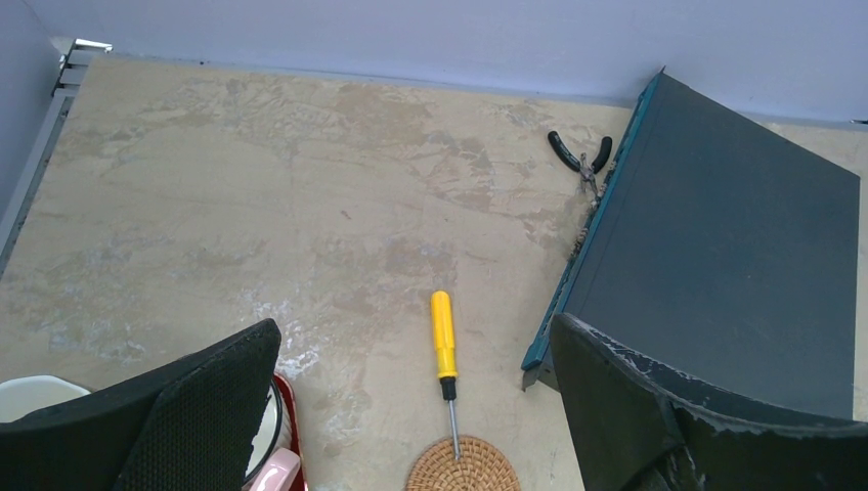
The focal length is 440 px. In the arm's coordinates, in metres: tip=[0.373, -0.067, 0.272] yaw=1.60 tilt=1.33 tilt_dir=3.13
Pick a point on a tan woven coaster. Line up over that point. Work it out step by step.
Tan woven coaster: at (480, 471)
Spot straight below the gripper: (376, 423)
Gap right in the image ≈ 0.089 m
Gap up in the image ≈ -0.036 m
Image right, in the arm's axes = (cos(yaw), sin(yaw)) = (cos(1.60), sin(1.60)) = (-0.029, 1.000)
Image up, in the arm's axes = (-sin(yaw), cos(yaw)) = (-1.000, -0.029)
Move = gap right × image right + gap up × image up = 0.089 × (-0.029, 1.000) + (-0.036) × (-1.000, -0.029) = (0.033, 0.090) m
New position = tip + move = (0.373, -0.067) + (0.033, 0.090) = (0.406, 0.023) m
Distance to move = √(0.033² + 0.090²) = 0.096 m
Lined up before moving (within 0.02 m)? 0.096 ≥ 0.02, so no
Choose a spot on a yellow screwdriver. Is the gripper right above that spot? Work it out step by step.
Yellow screwdriver: at (441, 309)
Spot straight below the gripper: (376, 423)
Gap right in the image ≈ 0.053 m
Gap up in the image ≈ 0.098 m
Image right, in the arm's axes = (cos(yaw), sin(yaw)) = (cos(1.60), sin(1.60)) = (-0.029, 1.000)
Image up, in the arm's axes = (-sin(yaw), cos(yaw)) = (-1.000, -0.029)
Move = gap right × image right + gap up × image up = 0.053 × (-0.029, 1.000) + 0.098 × (-1.000, -0.029) = (-0.100, 0.050) m
New position = tip + move = (0.373, -0.067) + (-0.100, 0.050) = (0.273, -0.017) m
Distance to move = √((-0.100)² + 0.050²) = 0.112 m
Lined up (within 0.02 m)? 0.112 ≥ 0.02, so no
